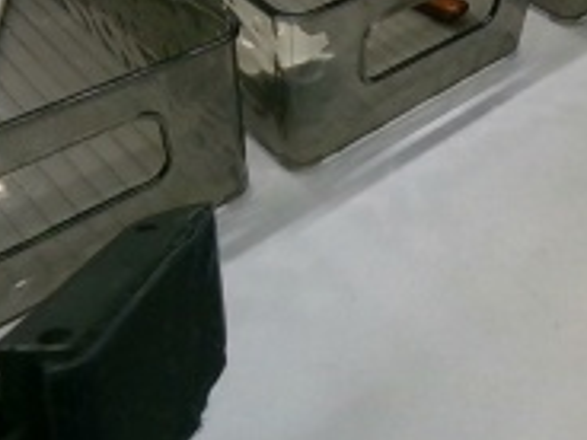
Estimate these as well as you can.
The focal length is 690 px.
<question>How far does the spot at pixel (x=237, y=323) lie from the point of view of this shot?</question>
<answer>~25 centimeters</answer>
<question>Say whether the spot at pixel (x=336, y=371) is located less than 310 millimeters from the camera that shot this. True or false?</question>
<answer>true</answer>
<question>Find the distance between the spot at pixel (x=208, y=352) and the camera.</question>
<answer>~10 centimeters</answer>
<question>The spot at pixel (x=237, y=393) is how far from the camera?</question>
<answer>~23 centimeters</answer>
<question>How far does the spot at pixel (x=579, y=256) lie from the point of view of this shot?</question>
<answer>~26 centimeters</answer>
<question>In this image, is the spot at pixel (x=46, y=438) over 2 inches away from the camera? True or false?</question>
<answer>true</answer>
